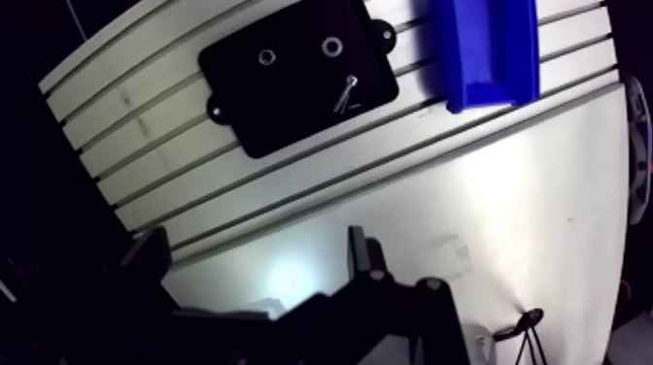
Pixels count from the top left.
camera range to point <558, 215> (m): 0.513
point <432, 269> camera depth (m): 0.548
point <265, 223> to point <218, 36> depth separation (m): 0.116
